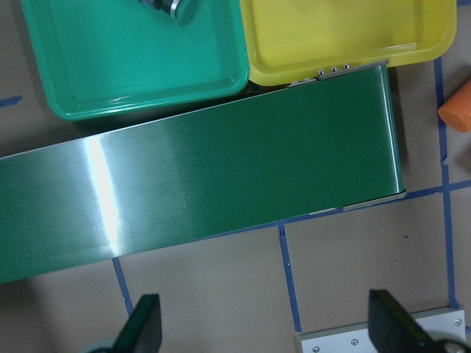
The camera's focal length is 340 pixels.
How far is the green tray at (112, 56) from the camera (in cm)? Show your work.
Actual span: about 25.4 cm
Edges: (37, 60), (246, 60)
Apparent span = 246 - 37 = 209 px
Depth = focal length * actual span / apparent span = 340 * 25.4 / 209 = 41.3 cm
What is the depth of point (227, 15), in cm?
40.7
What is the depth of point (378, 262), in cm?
50.4
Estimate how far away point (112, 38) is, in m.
0.43
